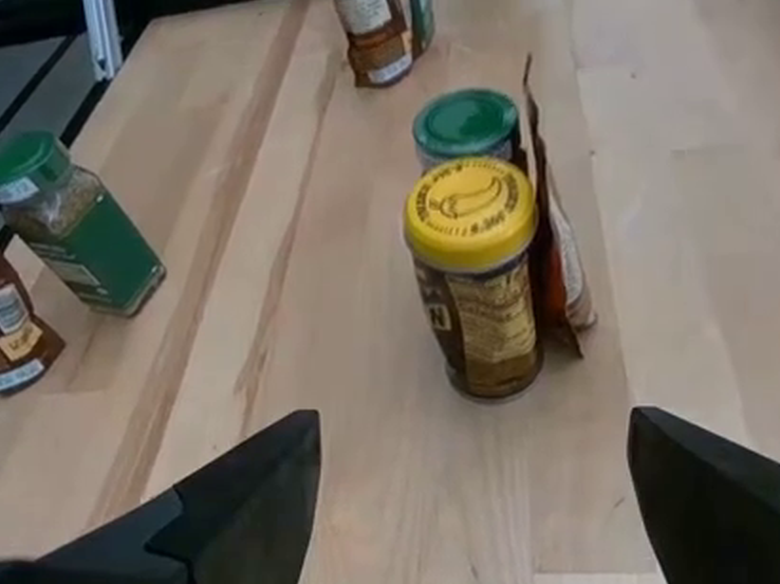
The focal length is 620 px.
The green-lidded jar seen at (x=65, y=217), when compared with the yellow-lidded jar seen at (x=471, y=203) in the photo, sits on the left.
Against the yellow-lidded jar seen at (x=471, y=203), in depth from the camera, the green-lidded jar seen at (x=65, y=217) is farther.
